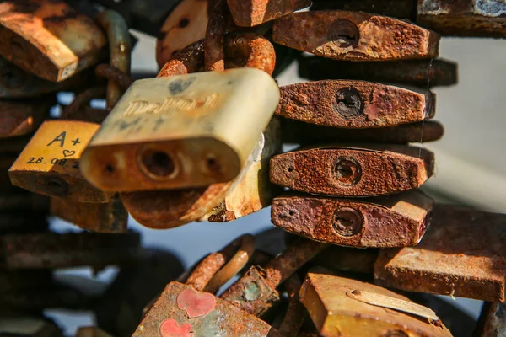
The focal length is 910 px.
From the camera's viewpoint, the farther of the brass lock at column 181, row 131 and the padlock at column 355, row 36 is the padlock.
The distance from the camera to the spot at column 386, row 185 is 11.2in.
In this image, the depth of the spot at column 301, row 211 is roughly 11.7in.
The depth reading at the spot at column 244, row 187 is 11.5in.
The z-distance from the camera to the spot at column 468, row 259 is 11.8in.
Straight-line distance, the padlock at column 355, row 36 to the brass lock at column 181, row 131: 3.3in.
